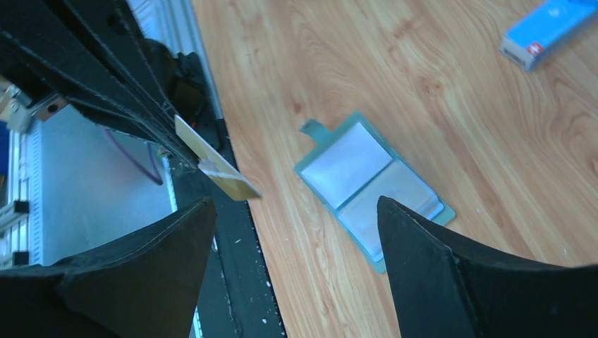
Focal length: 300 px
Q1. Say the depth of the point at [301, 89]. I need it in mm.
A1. 425 mm.

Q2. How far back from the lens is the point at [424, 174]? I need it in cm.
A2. 33.3 cm.

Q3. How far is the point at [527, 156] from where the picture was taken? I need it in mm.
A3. 298 mm.

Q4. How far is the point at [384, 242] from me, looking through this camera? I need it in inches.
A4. 5.3 in.

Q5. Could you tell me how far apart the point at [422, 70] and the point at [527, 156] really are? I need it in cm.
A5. 14.6 cm.

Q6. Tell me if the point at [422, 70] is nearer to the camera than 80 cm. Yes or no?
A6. Yes.

